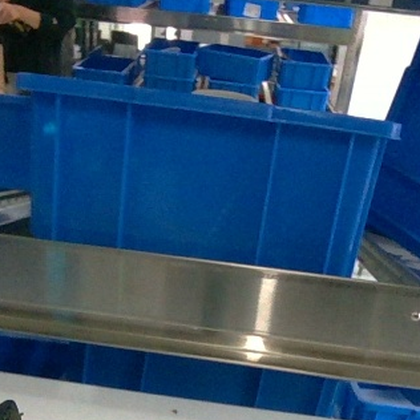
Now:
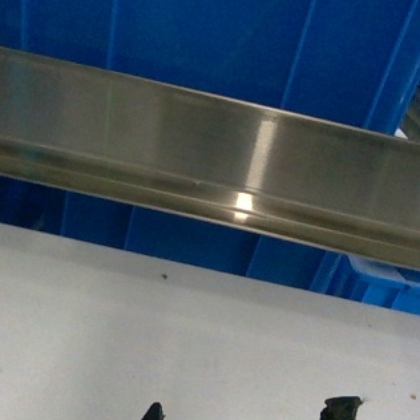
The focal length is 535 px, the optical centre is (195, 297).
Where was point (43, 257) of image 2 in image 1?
[69, 401]
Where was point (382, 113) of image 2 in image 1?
[335, 261]
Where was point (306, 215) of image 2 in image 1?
[288, 347]
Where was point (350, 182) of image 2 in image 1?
[319, 317]
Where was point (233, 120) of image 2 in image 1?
[218, 277]
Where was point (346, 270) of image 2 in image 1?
[348, 397]
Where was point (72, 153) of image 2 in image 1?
[93, 313]
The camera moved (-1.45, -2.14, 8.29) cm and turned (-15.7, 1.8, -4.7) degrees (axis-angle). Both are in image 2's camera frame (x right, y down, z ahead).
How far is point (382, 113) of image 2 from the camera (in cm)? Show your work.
In image 1: (335, 261)
Lens distortion: small
With the camera's turn undone = (335, 261) rotated by (15.7, -1.8, 4.7) degrees = (333, 120)
Shift in x = 333 - 382 = -49 px
Pixels from centre = 333 - 195 = 138 px
Depth = (focal length * move right - pixels from centre * move ahead) / shift = (535 * (-1.45) - 138 * 8.29) / (-49) = (-775.75 - 1144.02) / (-49) = -1919.77 / (-49) = 39.2 cm
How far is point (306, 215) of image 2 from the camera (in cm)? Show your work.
In image 1: (288, 347)
Lens distortion: small
With the camera's turn undone = (288, 347) rotated by (15.7, -1.8, 4.7) degrees = (273, 206)
Shift in x = 273 - 306 = -33 px
Pixels from centre = 273 - 195 = 78 px
Depth = (focal length * move right - pixels from centre * move ahead) / shift = (535 * (-1.45) - 78 * 8.29) / (-33) = (-775.75 - 646.62) / (-33) = -1422.37 / (-33) = 43.1 cm
